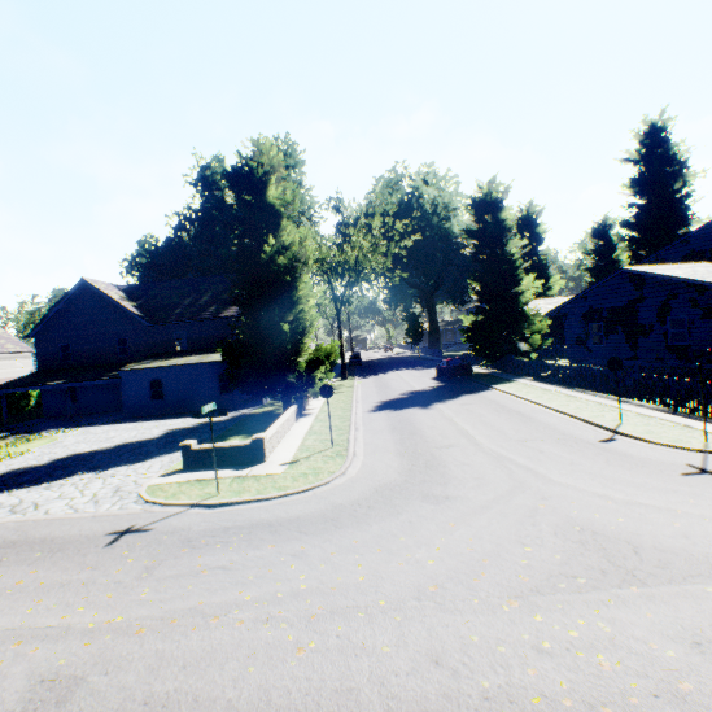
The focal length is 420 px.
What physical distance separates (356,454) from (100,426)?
20.5 m

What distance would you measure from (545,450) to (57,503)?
14.5 metres

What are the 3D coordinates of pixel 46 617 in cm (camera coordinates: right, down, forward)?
(-495, 417, 641)

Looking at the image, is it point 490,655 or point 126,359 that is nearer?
point 490,655

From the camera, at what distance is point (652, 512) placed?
329 inches

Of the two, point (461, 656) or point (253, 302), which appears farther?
point (253, 302)

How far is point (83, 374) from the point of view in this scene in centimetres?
3097

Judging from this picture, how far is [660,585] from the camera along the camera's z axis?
617 centimetres

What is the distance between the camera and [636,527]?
310 inches

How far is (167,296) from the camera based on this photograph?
3664 centimetres

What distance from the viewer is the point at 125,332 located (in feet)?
111

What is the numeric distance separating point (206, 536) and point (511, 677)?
651 cm

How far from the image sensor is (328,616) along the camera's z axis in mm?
5976

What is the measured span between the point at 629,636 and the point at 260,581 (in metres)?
5.26

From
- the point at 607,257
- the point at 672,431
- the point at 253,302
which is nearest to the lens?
the point at 672,431

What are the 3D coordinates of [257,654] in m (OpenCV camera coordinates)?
(-1.29, 3.85, 5.34)

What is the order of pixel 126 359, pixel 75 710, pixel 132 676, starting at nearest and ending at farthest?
1. pixel 75 710
2. pixel 132 676
3. pixel 126 359

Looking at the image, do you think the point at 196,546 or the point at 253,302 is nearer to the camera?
the point at 196,546

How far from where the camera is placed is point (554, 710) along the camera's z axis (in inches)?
171

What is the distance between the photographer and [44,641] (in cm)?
587

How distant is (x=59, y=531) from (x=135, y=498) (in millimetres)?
2031

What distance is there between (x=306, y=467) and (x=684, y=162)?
5497 cm

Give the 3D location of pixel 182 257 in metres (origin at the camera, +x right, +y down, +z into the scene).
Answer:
(-20.54, -11.61, 47.71)
